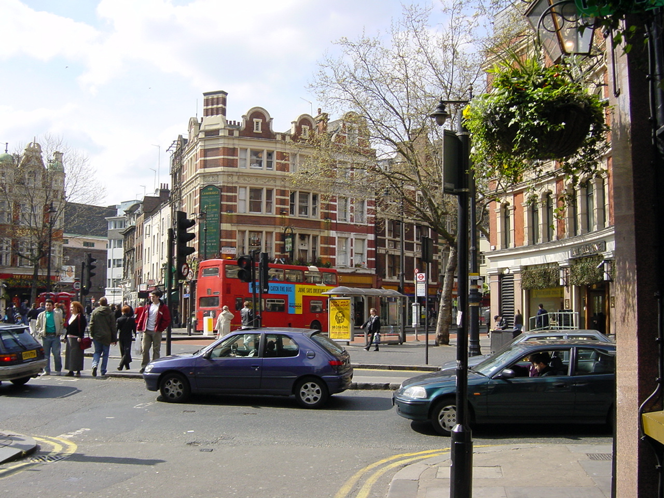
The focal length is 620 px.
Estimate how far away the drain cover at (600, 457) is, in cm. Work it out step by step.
Opposite edges: (586, 456), (612, 456)
Real size ≈ 29.0 cm
Size in the image = 612 - 586 = 26 px
Depth = focal length * real size / size in the image = 620 * 29.0 / 26 = 691.5 cm
